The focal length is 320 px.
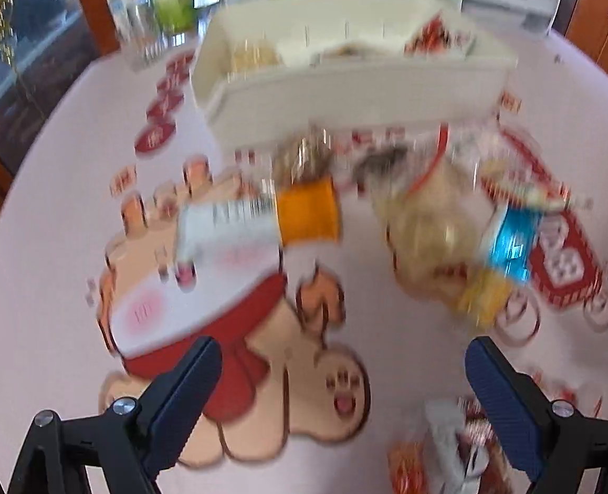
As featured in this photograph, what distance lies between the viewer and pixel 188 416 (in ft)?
0.271

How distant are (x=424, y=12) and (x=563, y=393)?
1.668 feet

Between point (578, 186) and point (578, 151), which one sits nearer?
point (578, 186)

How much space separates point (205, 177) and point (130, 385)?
0.650 ft

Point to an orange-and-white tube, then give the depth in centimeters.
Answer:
[263,216], 23.9 centimeters

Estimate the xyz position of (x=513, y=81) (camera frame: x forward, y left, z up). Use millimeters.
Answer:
(353, -299, 248)

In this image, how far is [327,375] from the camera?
0.652 feet

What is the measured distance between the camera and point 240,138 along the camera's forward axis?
286 millimetres

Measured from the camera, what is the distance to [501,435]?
69 mm

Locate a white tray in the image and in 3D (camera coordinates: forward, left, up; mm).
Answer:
(353,95), at (259, -40, 133)

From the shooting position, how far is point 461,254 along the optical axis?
8.45 inches

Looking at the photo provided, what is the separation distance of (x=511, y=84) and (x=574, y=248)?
27.4 centimetres

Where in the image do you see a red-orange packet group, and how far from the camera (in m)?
[447,462], 0.149 m

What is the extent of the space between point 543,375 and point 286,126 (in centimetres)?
30.0

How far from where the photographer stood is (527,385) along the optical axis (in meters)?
0.069

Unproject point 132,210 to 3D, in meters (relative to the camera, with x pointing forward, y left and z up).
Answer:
(0.289, 0.172, 0.037)

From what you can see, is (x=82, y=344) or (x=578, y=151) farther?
(x=578, y=151)

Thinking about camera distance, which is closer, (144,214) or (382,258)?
(382,258)

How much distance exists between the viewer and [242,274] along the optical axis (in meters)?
0.241

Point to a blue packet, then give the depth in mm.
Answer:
(515, 238), 211 mm

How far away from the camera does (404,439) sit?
0.171 m

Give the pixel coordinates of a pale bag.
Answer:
(431,232)
